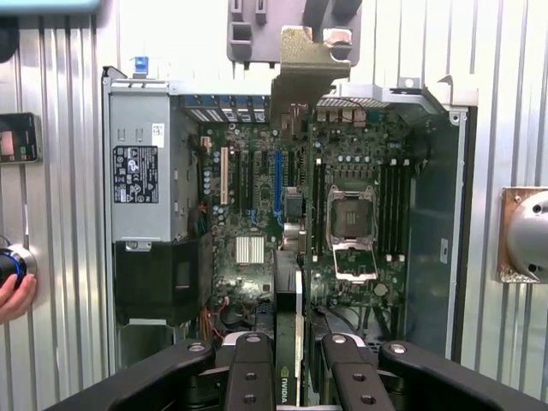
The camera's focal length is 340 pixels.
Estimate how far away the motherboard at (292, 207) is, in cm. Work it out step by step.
Physical size ≈ 30.9 cm
Endpoints: (209, 207), (408, 207)
Size in the image = 408 - 209 = 199 px
Depth = focal length · physical size / size in the image = 340 · 30.9 / 199 = 52.8 cm
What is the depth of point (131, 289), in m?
0.39
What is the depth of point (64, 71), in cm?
53.1
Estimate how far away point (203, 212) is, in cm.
49.3
